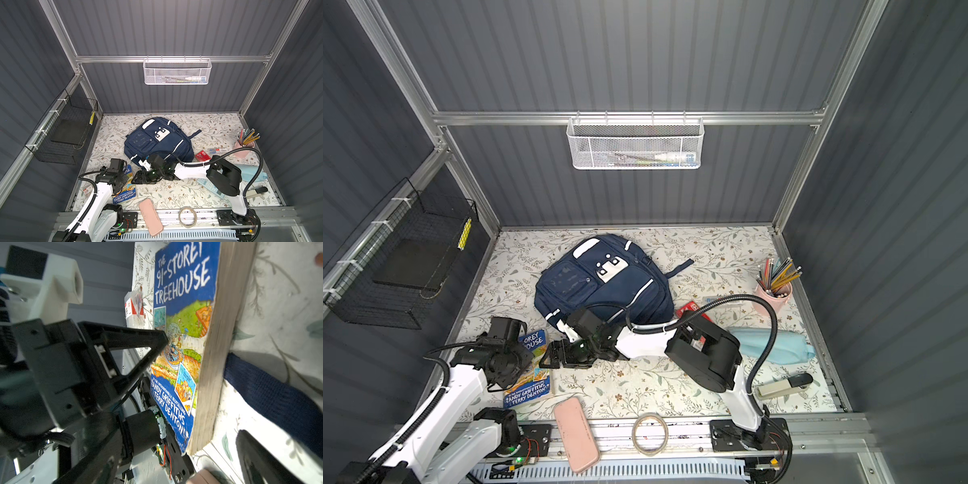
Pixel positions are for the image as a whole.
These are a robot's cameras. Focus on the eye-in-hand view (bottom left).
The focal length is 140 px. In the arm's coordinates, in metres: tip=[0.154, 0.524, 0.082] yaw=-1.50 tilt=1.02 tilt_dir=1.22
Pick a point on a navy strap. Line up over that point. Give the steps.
Navy strap: at (276, 397)
Where the gripper would land: (235, 411)
Offset right in the picture: about 0.036 m
Offset up in the picture: about 0.027 m
Picture right, in the arm's axes = (cos(yaw), sin(yaw)) = (cos(-1.50), sin(-1.50)) = (0.071, -0.997)
Picture up, in the arm's axes = (-sin(yaw), cos(yaw)) = (0.997, 0.071)
Move = offset right * picture right + offset up * picture up = 0.036 * (0.071, -0.997) + 0.027 * (0.997, 0.071) = (0.029, -0.034) m
Goal = tip + move = (0.154, 0.524) + (0.029, -0.034) = (0.183, 0.490) m
Distance to move = sqrt(0.029^2 + (-0.034)^2) = 0.045 m
Lined up to begin with (within 0.02 m)? 0.045 >= 0.02, so no
